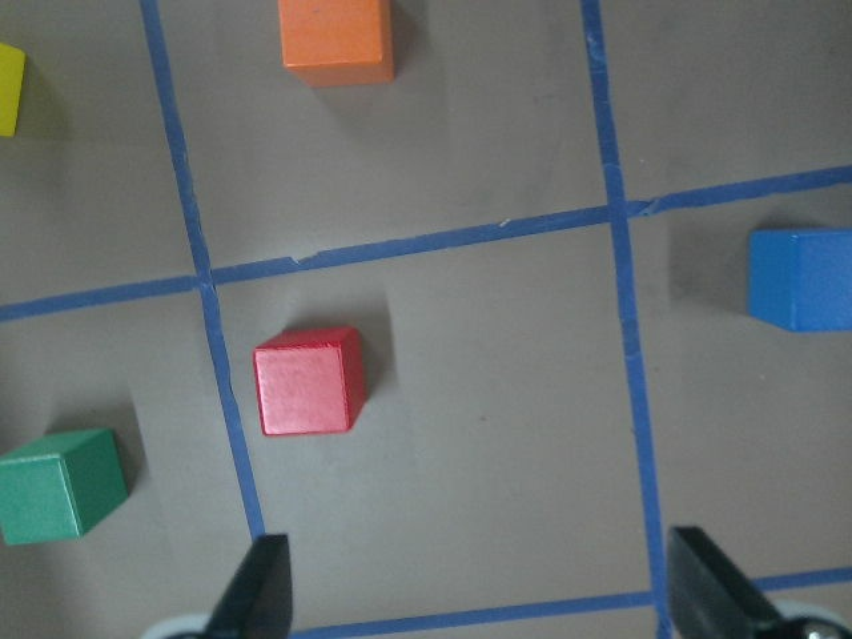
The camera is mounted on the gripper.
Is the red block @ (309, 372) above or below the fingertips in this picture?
above
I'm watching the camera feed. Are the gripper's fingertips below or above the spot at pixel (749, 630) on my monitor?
above
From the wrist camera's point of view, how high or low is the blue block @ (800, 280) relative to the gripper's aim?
61 mm up
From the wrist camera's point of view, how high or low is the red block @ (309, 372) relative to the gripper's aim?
11 mm up
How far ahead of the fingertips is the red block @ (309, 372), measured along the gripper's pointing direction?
about 169 mm
